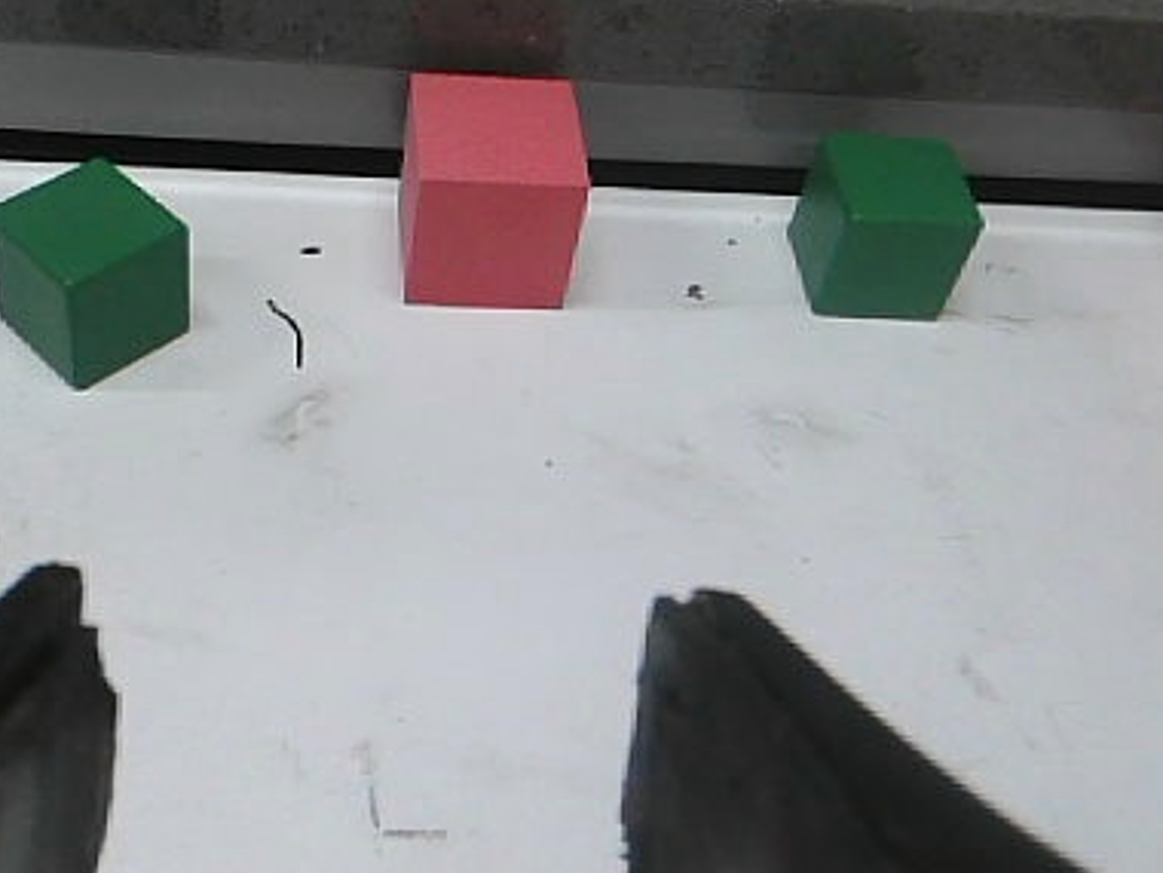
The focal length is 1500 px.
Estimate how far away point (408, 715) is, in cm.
42.7
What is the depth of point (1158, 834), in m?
0.42
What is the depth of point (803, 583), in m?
0.47
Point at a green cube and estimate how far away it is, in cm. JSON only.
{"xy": [87, 255], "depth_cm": 47.9}
